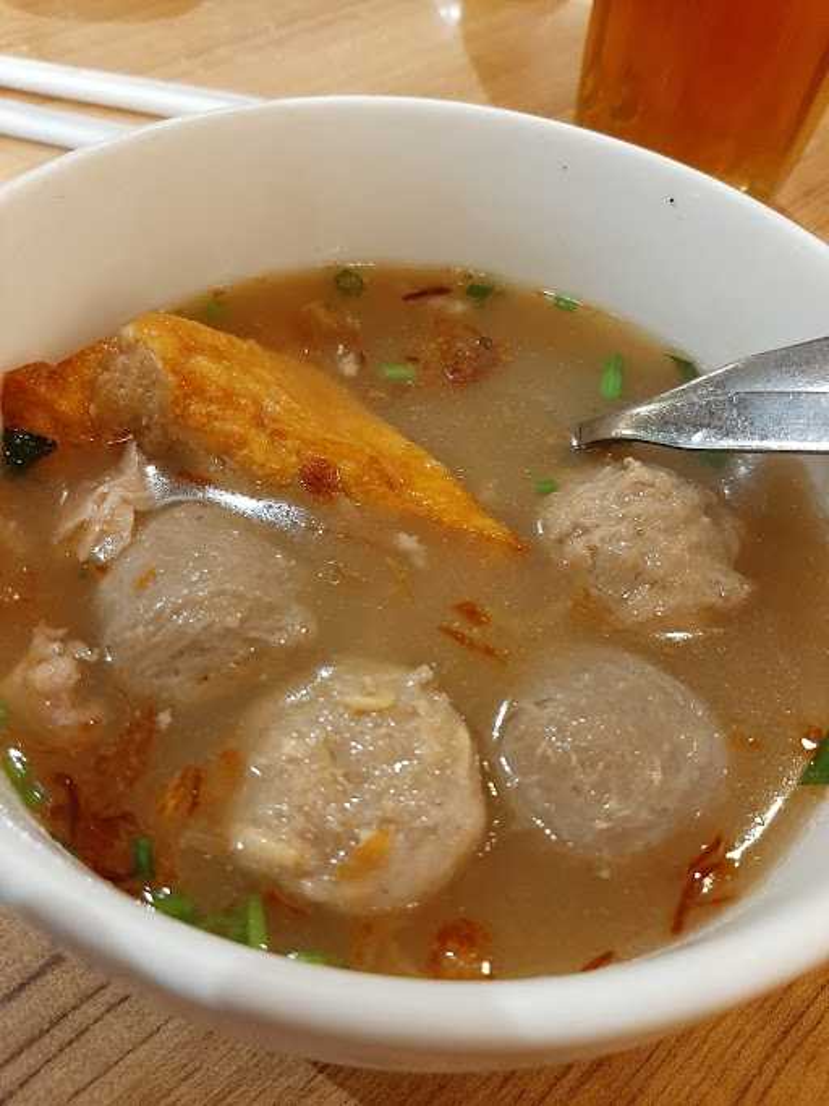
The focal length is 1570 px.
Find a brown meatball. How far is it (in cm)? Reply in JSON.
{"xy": [358, 789], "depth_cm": 22.2}
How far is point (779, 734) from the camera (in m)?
0.24
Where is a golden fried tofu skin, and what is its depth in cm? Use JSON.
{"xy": [242, 420], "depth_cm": 26.7}
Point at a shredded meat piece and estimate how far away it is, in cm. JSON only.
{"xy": [107, 510], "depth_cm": 25.6}
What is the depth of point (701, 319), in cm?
29.4
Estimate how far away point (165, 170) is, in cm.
27.2
